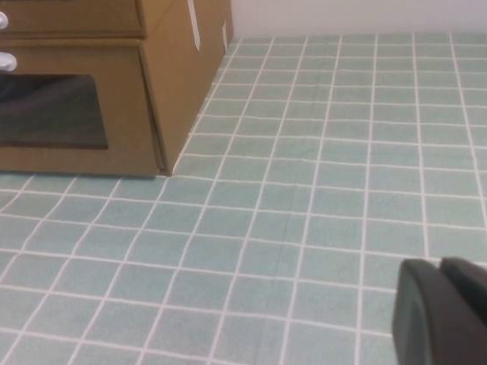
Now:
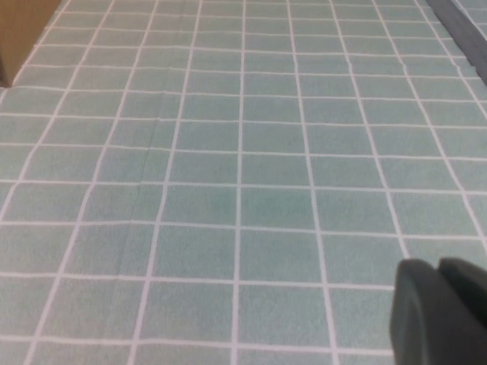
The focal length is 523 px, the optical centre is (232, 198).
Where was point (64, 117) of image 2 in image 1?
[213, 208]
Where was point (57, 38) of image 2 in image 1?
[207, 127]
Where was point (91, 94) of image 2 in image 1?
[235, 185]
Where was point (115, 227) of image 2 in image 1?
[253, 319]
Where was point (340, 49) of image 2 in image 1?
[466, 142]
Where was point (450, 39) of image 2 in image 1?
out of view
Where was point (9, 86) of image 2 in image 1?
[170, 175]
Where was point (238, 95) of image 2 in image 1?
[363, 190]
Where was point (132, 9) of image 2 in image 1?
[270, 96]
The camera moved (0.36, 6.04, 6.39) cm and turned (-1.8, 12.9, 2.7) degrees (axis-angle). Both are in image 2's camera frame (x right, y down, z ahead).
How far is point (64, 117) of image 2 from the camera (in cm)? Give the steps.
Match in image 1: (213, 208)
Lens distortion: small
With the camera's turn undone = (213, 208) rotated by (1.8, -12.9, -2.7) degrees = (92, 195)
Shift in y = 195 − 117 = 78 px
Pixels from centre = 195 − 198 = -3 px
Depth = (focal length × move down − pixels from centre × move ahead) / shift = (523 × 6.04 − (-3) × 6.39) / 78 = (3158.92 − (-19.17)) / 78 = 3178.09 / 78 = 40.7 cm
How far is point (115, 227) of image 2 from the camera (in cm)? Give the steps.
Match in image 1: (253, 319)
Lens distortion: small
With the camera's turn undone = (253, 319) rotated by (1.8, -12.9, -2.7) degrees = (140, 305)
Shift in y = 305 − 227 = 78 px
Pixels from centre = 305 − 198 = 107 px
Depth = (focal length × move down − pixels from centre × move ahead) / shift = (523 × 6.04 − 107 × 6.39) / 78 = (3158.92 − 683.73) / 78 = 2475.19 / 78 = 31.7 cm
